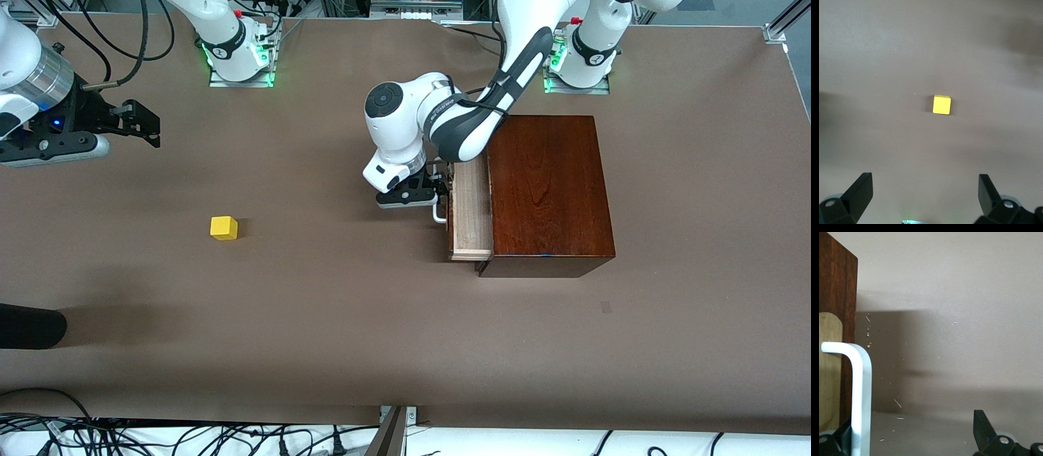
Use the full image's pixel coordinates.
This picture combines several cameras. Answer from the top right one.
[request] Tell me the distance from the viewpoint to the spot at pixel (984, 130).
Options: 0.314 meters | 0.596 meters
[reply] 0.596 meters
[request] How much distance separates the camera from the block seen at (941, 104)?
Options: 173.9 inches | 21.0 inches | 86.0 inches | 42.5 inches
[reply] 21.0 inches
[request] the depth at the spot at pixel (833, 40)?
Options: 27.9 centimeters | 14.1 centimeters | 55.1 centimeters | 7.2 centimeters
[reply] 55.1 centimeters
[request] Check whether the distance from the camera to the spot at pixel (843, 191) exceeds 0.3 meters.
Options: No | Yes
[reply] Yes
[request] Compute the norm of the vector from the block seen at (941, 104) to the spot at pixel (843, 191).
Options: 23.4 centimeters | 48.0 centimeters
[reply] 48.0 centimeters
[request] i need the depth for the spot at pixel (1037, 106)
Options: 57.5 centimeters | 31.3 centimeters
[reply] 57.5 centimeters
